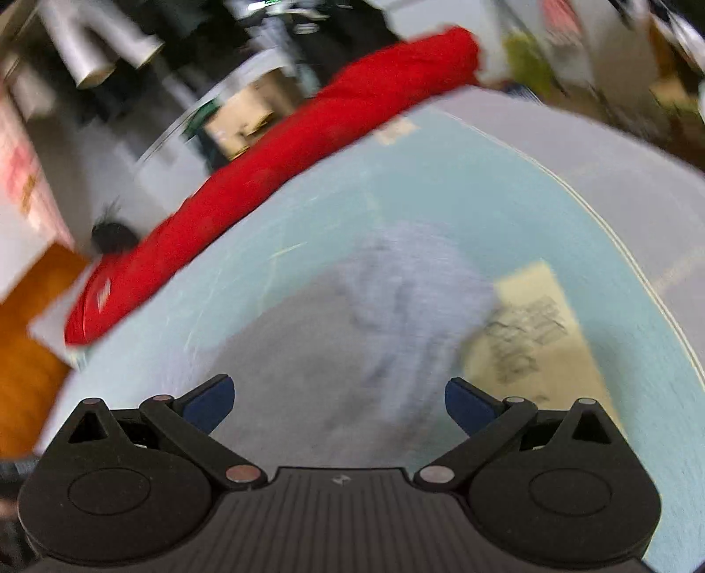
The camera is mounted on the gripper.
Operator: If I'm looking through this camera, how far away is the surface at column 493, row 163?
[A] 0.326m
[B] 0.201m
[C] 0.528m
Robot: [A] 0.326m
Operator: depth of the surface at column 195, row 131
[A] 1.662m
[B] 1.185m
Robot: [A] 1.662m
Operator: What's the z-distance of the surface at column 578, row 188 from the camera?
[A] 0.229m
[B] 0.484m
[C] 0.333m
[D] 0.157m
Robot: [A] 0.229m
